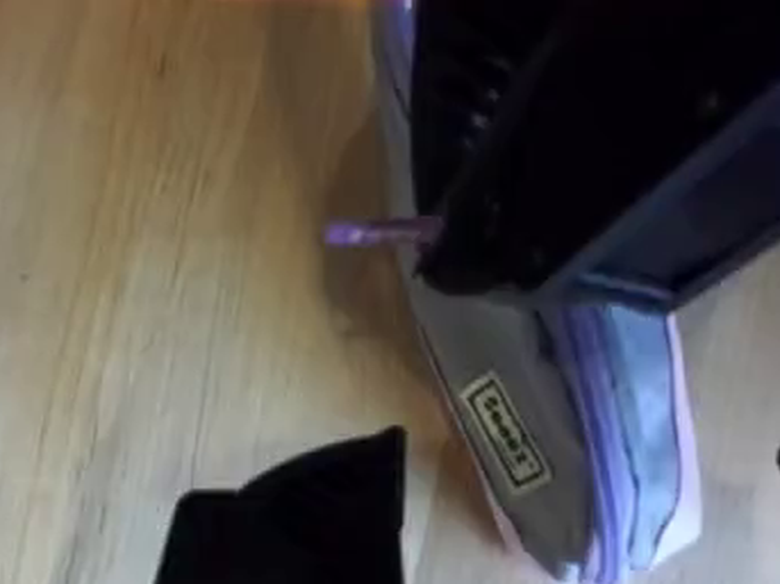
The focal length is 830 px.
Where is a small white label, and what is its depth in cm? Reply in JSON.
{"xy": [526, 466], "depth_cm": 27.1}
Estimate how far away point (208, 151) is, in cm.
34.2
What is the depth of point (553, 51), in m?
0.132
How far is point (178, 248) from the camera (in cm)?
33.6
